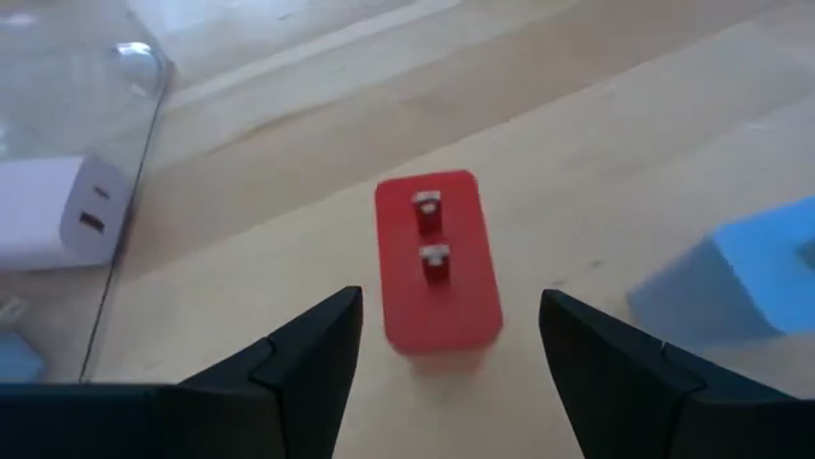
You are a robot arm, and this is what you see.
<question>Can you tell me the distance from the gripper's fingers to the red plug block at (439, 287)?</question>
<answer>Distance from the fingertips to the red plug block at (439, 287): 13 millimetres.</answer>
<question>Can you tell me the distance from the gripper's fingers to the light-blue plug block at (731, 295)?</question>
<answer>Distance from the fingertips to the light-blue plug block at (731, 295): 68 millimetres.</answer>
